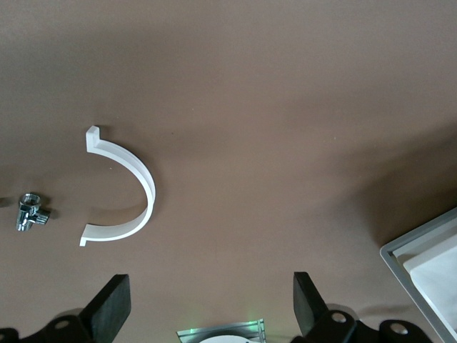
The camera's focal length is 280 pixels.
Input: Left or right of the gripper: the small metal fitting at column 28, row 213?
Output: Left
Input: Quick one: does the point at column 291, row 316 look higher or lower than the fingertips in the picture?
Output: Lower
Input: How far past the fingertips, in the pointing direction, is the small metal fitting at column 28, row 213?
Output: Approx. 0.219 metres
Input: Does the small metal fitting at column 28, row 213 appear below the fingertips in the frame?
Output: No
